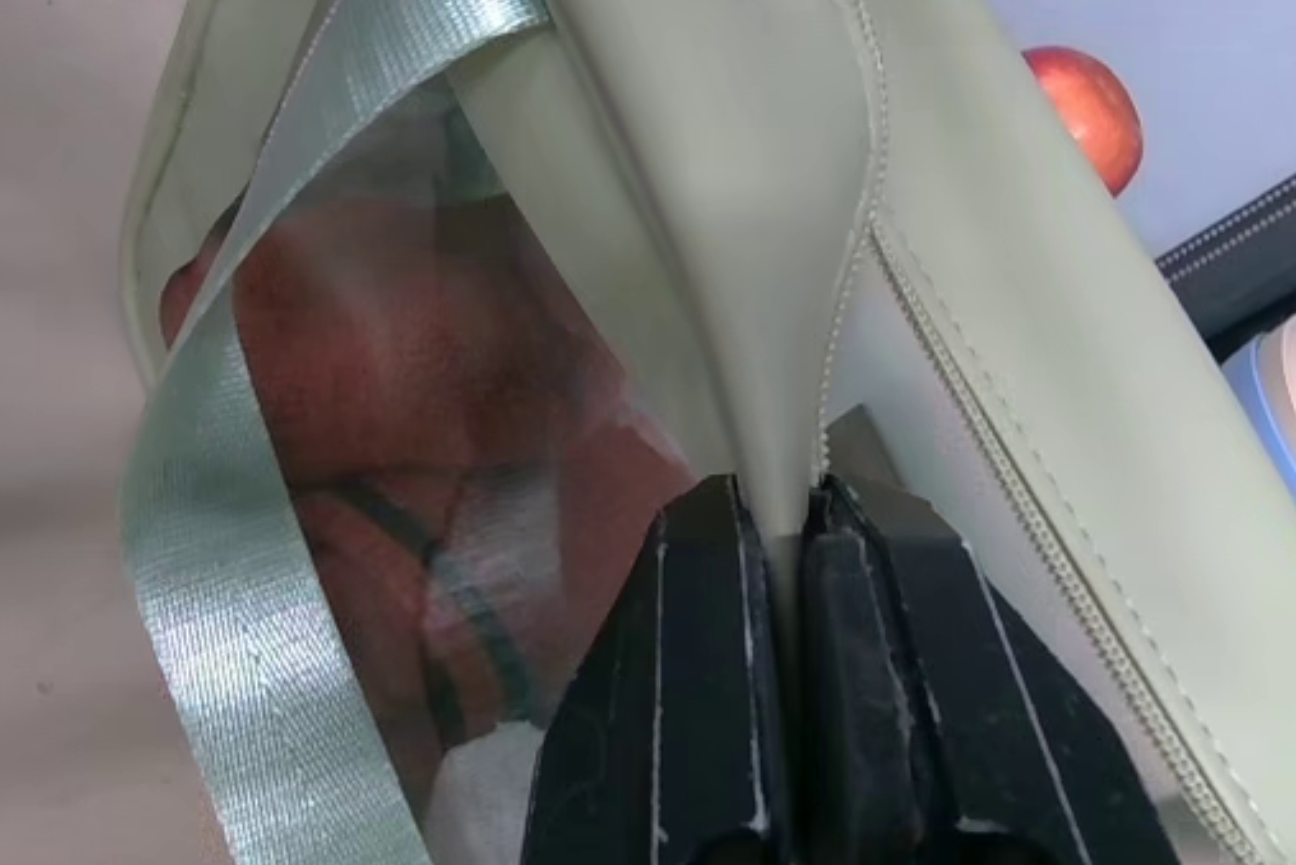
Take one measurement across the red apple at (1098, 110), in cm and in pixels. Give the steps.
Actual size: about 6.7 cm
Opposite edges: (1057, 47), (1136, 169)
Apparent size = sqrt((1136 - 1057)^2 + (169 - 47)^2) = 145 px
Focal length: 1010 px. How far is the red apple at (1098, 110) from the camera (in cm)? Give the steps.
Distance = focal length * actual size / apparent size = 1010 * 6.7 / 145 = 46.7 cm
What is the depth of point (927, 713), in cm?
6.4
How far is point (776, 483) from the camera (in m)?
0.087
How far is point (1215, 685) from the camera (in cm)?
10.1
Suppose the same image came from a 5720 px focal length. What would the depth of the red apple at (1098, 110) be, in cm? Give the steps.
Distance = focal length * actual size / apparent size = 5720 * 6.7 / 145 = 264.3 cm
